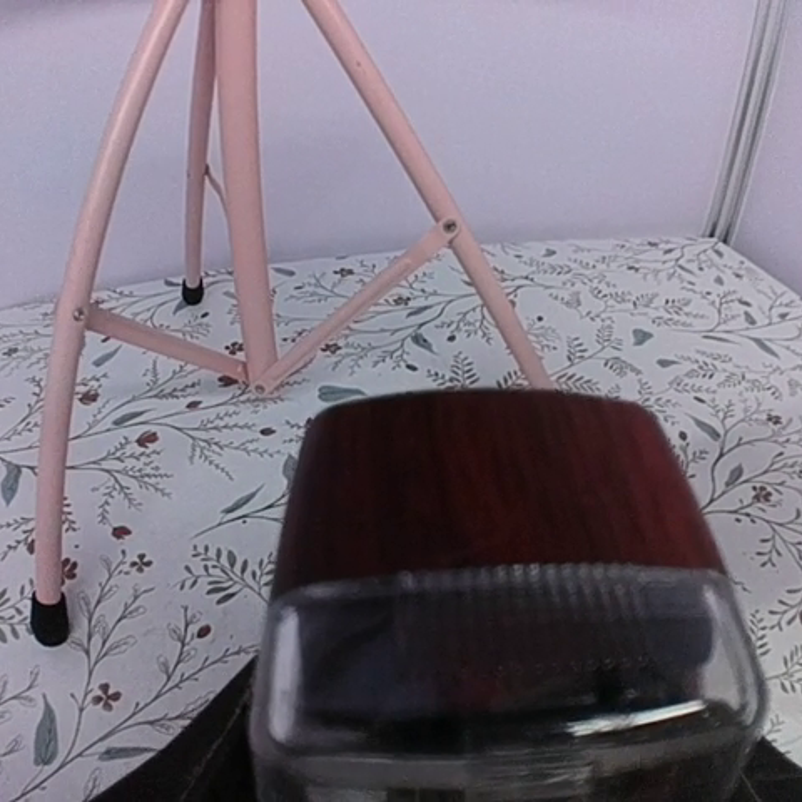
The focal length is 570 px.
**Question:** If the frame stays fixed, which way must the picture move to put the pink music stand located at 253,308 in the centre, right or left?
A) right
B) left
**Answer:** A

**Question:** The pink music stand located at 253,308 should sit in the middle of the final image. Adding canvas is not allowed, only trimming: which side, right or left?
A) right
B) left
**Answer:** A

